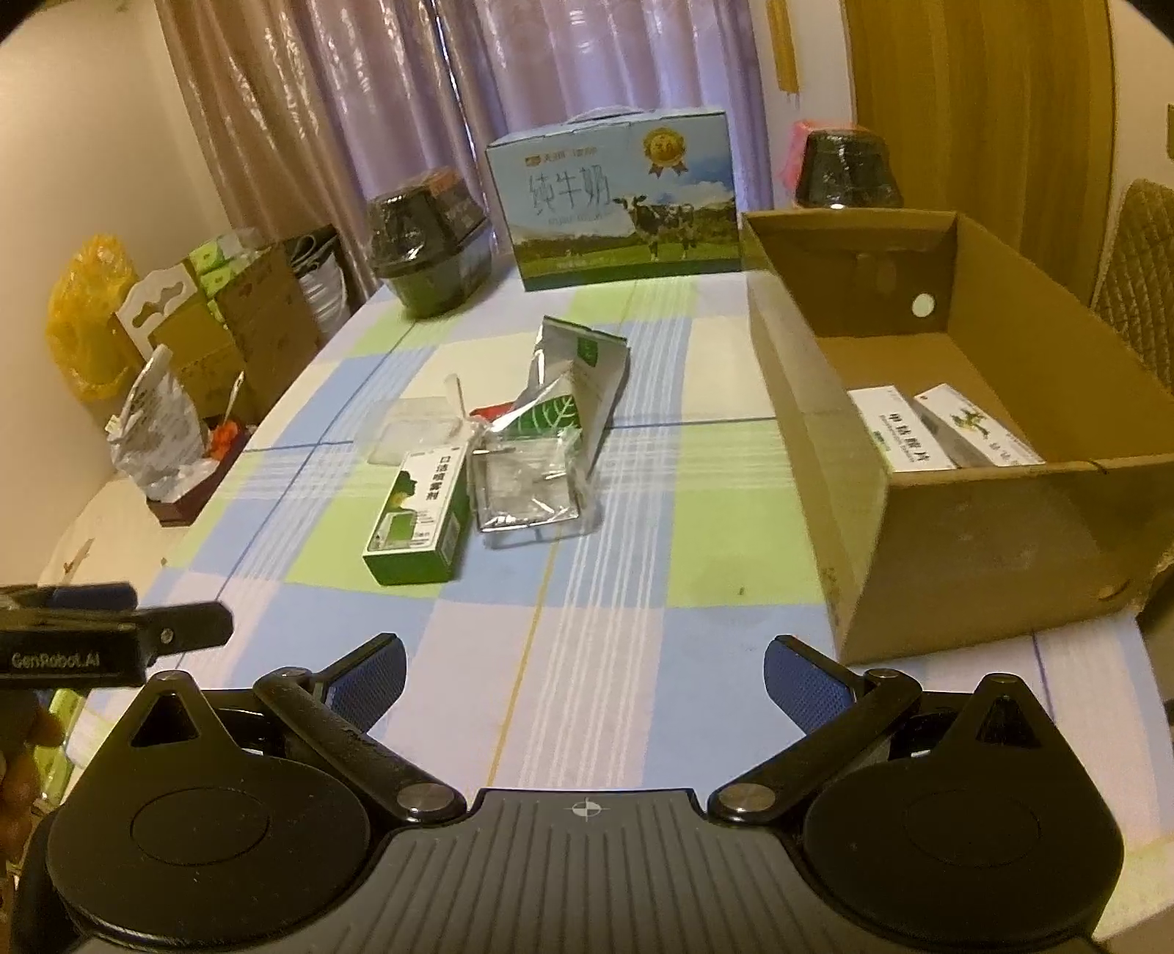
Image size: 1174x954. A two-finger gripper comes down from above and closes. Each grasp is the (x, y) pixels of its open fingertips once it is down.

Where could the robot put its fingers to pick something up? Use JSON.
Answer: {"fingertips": [[427, 435], [459, 393]]}

